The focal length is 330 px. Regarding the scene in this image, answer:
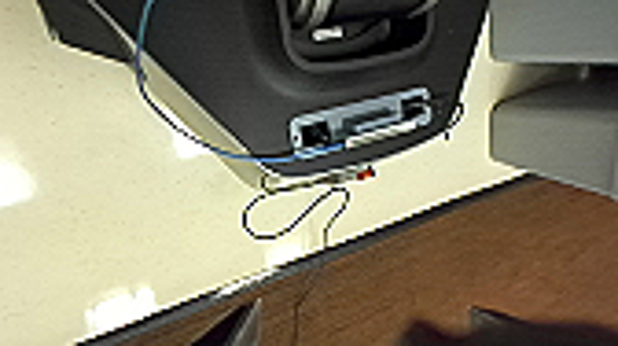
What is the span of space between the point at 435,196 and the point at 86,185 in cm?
91.4

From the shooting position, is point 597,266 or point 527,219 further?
point 597,266

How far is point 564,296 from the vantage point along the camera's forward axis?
1.495m

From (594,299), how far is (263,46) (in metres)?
2.053

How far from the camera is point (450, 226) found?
1.094 meters

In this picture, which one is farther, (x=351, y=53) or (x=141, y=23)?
(x=351, y=53)

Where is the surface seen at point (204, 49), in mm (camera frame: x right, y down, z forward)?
(-114, -134, 362)

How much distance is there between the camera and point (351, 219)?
91.8cm

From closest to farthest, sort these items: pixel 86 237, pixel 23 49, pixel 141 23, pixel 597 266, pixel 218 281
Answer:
pixel 141 23 → pixel 23 49 → pixel 86 237 → pixel 218 281 → pixel 597 266

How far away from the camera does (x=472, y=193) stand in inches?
43.63

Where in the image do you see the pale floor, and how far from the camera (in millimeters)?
(90, 185), 661 millimeters

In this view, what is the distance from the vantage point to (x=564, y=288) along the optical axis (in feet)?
4.853

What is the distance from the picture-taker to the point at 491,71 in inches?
39.44

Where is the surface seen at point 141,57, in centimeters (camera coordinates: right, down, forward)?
(-18.2, -12.6, 36.3)

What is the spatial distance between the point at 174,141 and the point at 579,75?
1348 millimetres

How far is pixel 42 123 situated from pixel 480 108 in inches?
43.10

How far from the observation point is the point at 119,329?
751 mm

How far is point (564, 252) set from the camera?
4.634 feet
